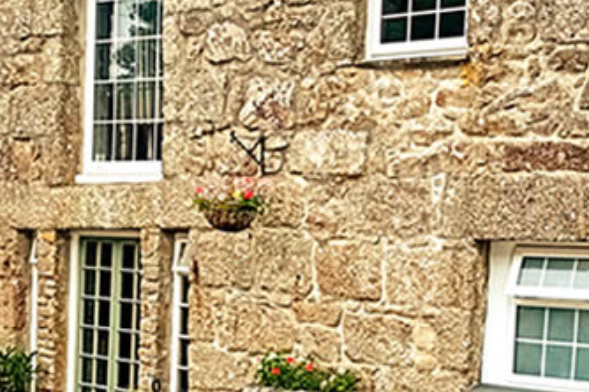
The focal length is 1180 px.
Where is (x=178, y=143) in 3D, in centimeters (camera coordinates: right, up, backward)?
(-90, 41, -922)

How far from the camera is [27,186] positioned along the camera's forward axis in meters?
10.2

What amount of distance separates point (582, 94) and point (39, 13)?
16.3ft

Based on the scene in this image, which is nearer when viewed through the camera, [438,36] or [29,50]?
[438,36]

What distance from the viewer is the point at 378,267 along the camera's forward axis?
807cm

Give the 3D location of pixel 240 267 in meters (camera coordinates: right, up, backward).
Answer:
(-0.40, -0.53, -8.79)

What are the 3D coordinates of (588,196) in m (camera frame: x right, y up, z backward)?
(1.79, -0.01, -7.28)

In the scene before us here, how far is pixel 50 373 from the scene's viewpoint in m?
10.1

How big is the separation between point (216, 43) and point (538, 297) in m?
3.17

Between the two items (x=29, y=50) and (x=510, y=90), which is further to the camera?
(x=29, y=50)

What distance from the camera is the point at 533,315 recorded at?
302 inches

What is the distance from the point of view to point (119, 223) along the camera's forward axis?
9603 millimetres

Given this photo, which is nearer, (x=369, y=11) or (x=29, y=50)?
(x=369, y=11)

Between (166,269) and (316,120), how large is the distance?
6.38ft

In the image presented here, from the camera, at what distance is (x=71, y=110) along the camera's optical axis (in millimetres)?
10159

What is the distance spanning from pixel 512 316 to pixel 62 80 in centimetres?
449

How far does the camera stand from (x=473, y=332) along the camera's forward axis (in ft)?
25.3

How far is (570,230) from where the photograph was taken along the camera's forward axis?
733 centimetres

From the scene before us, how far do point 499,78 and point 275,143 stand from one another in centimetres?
179

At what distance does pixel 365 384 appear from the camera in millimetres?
8082

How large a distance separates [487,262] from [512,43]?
1.43 meters
